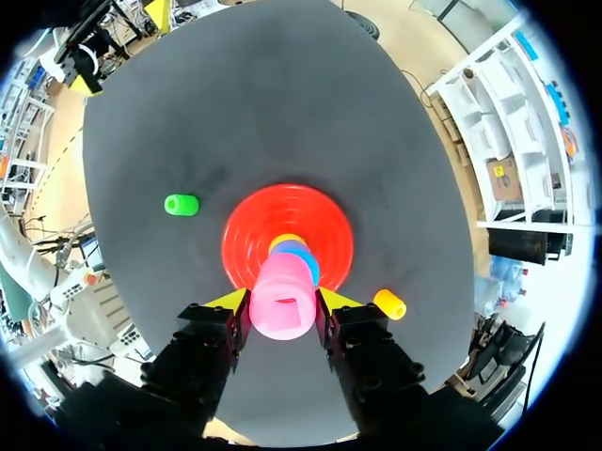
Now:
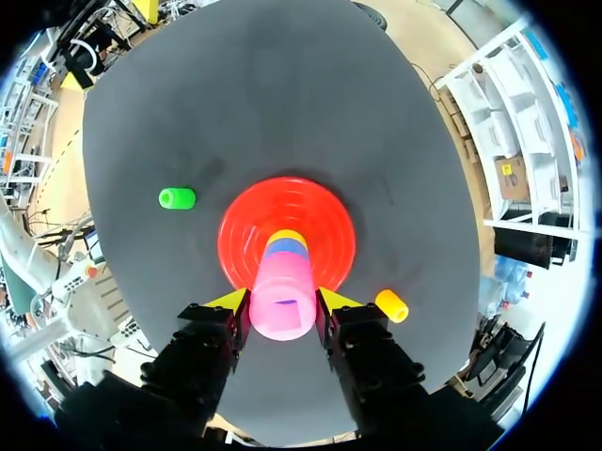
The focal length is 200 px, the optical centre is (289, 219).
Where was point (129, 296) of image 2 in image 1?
[129, 303]
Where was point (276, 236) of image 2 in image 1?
[277, 240]
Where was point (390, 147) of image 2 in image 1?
[384, 154]
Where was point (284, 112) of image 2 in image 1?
[283, 121]
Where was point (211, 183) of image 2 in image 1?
[213, 190]
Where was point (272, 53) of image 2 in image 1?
[271, 63]
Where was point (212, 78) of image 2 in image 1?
[213, 87]
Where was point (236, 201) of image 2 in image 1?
[239, 207]
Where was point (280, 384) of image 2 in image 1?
[283, 387]
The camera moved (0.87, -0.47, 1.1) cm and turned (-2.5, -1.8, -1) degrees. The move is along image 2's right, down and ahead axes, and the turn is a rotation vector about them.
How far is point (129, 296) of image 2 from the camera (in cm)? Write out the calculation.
Match in image 1: (129, 303)
Lens distortion: too large to triangulate
Depth: about 25.7 cm
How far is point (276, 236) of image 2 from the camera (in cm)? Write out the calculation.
Match in image 1: (277, 240)
Lens distortion: small
Without the rotation = (277, 240) rotated by (2.5, 1.8, 1) degrees = (283, 231)
Parallax in x = 283 - 276 = 7 px, too small to triangulate
Depth: about 21.9 cm
